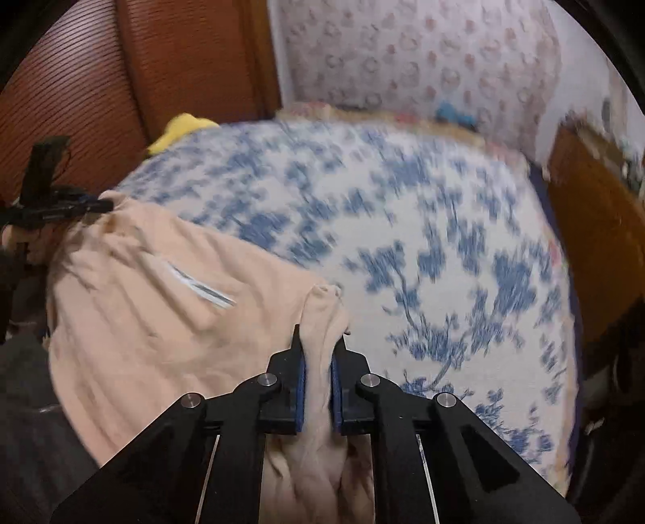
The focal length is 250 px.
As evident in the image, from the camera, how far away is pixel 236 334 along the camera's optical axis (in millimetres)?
131

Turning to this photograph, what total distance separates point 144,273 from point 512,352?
0.965 feet

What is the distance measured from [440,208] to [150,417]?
0.293 metres

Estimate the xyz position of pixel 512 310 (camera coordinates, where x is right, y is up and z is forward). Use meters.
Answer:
(0.148, -0.032, 0.141)

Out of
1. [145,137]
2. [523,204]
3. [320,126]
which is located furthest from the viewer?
[145,137]

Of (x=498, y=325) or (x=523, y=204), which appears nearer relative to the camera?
(x=498, y=325)

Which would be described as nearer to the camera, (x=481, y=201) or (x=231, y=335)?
(x=231, y=335)

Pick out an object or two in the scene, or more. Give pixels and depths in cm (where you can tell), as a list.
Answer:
- wooden wall (81, 101)
- white label (202, 287): 16.0 cm

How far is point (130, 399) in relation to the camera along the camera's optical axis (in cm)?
11.4

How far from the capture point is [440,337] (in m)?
0.140

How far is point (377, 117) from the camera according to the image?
116.8cm

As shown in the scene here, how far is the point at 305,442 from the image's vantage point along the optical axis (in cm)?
8.2

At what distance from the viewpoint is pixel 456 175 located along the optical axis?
0.255 m

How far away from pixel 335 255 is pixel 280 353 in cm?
10.9

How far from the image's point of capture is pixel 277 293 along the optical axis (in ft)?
0.528

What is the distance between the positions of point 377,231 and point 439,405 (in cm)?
16.0

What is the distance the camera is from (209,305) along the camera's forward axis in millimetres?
148

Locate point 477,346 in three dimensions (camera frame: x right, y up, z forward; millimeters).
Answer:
(105, -51, 131)
